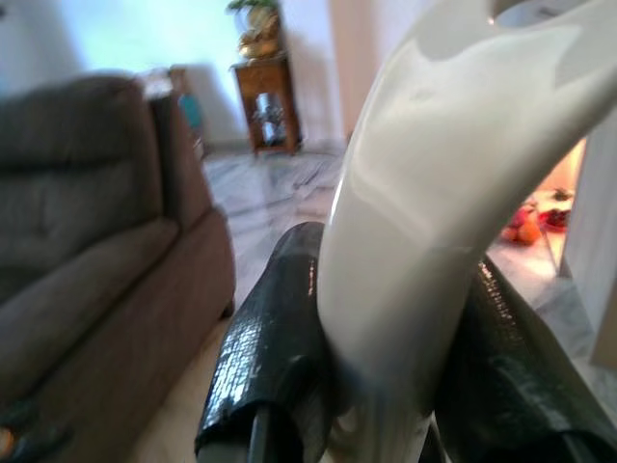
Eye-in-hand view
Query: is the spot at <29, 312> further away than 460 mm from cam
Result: yes
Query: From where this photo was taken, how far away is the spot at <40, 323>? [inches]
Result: roughly 33.0 in
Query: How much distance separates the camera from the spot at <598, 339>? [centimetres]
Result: roughly 104.3 cm
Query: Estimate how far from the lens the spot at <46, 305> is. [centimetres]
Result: roughly 86.1 cm
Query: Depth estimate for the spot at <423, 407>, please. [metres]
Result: roughly 0.067 m
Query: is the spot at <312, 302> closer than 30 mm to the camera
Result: no
